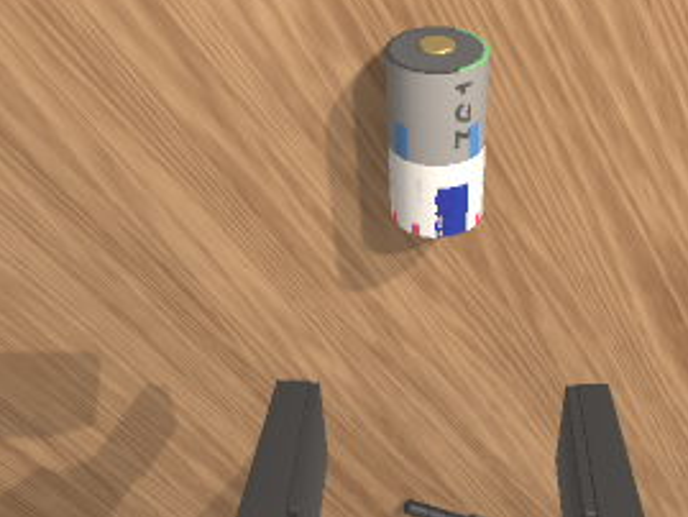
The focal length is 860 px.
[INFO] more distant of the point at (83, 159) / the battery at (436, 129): the point at (83, 159)
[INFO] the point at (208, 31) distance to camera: 9.1 inches
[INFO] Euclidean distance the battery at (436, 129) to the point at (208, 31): 2.6 inches
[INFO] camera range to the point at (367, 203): 10.3 inches
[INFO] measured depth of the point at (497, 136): 9.6 inches
